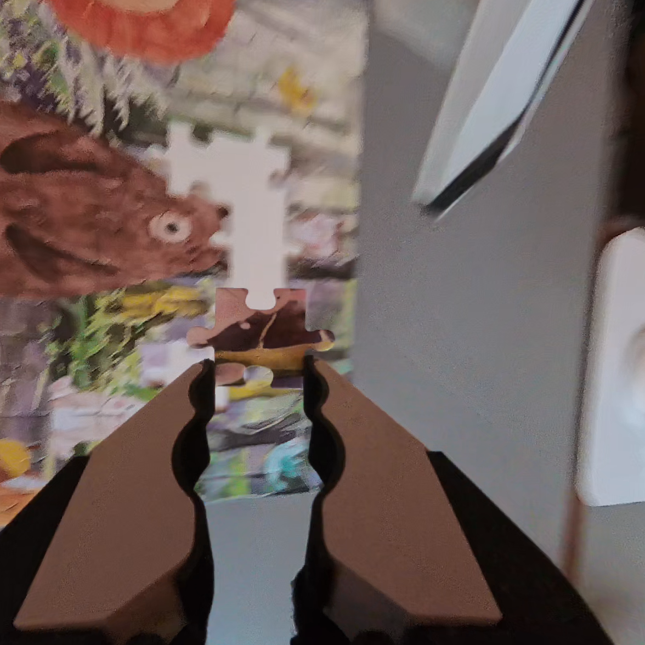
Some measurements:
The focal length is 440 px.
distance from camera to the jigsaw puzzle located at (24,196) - 180 mm
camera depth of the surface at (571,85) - 378 mm
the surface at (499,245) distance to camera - 333 mm
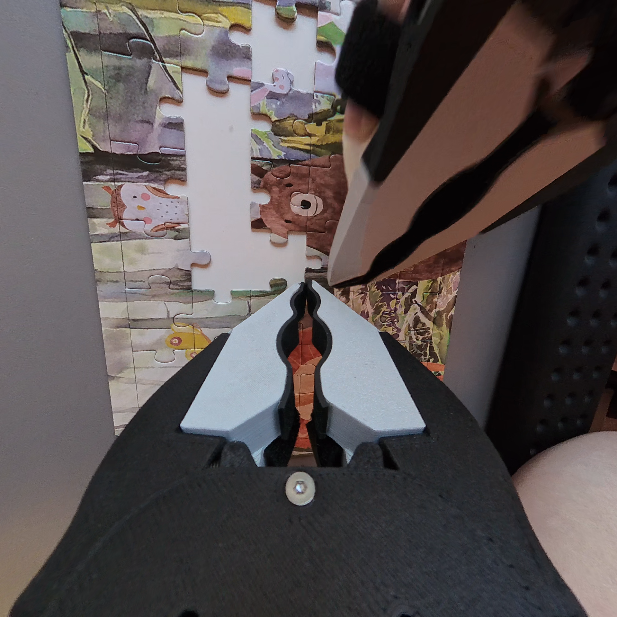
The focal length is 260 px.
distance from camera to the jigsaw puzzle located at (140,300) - 135 mm
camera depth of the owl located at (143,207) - 127 mm
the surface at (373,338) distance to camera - 93 mm
